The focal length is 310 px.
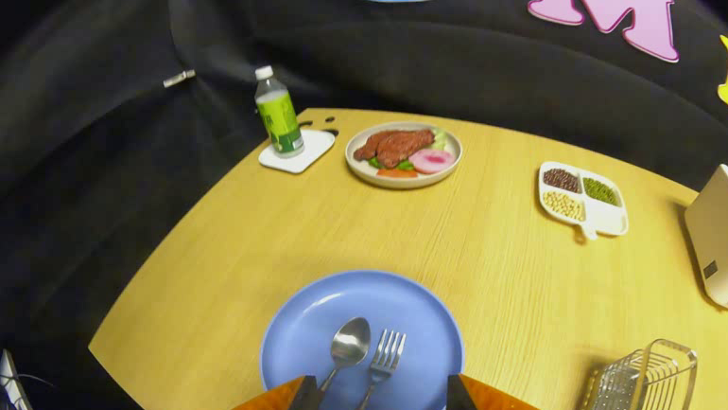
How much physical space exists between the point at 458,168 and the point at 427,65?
33.9 cm

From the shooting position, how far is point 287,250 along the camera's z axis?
1.410 feet

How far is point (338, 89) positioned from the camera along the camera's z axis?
813 mm

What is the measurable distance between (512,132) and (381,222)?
43.9cm

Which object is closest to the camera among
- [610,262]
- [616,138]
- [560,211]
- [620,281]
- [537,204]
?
[620,281]

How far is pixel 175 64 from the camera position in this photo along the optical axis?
77.0 cm

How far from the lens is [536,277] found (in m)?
0.332

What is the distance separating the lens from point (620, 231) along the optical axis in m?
0.352

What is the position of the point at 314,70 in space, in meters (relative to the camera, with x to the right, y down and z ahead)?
(-0.142, -0.440, 0.793)

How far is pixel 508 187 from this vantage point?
0.480m

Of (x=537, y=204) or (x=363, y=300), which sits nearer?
(x=363, y=300)

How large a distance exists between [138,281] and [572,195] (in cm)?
75.4

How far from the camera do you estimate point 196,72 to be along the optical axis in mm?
831

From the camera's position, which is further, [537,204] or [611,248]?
[537,204]

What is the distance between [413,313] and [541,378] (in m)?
0.165

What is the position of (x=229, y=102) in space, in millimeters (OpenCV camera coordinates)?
(-450, -414, 930)

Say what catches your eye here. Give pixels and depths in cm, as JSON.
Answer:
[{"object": "wooden table", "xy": [511, 268], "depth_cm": 35.0}, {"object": "blue plate", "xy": [303, 335], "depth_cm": 30.7}]

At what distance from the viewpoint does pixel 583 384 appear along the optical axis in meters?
0.209
